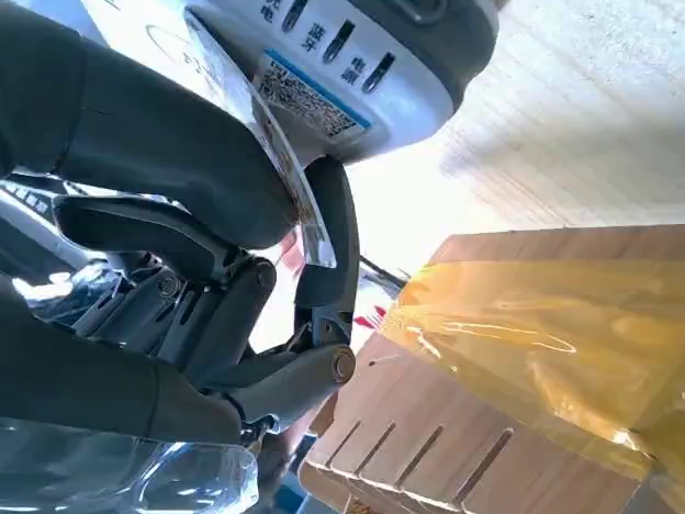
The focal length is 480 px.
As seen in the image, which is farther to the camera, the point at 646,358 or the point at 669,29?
the point at 646,358

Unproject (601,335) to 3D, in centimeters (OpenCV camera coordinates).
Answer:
(6.1, 1.9, 11.7)

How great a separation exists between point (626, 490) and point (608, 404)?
0.061 feet

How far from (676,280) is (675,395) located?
0.092 ft

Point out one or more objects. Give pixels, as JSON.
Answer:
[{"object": "single sensor", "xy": [358, 51]}]

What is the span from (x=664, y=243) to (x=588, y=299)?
21 mm

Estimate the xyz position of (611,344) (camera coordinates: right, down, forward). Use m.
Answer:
(0.061, 0.020, 0.113)

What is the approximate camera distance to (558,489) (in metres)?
0.101

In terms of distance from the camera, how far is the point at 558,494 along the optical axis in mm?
100

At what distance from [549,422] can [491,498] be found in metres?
0.022

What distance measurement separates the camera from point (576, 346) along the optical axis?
121 mm

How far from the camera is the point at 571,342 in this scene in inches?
4.87

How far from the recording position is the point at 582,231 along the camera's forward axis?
0.148 metres

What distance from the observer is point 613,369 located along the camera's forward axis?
108mm

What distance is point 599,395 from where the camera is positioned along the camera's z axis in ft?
0.350

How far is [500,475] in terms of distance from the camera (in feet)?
0.378
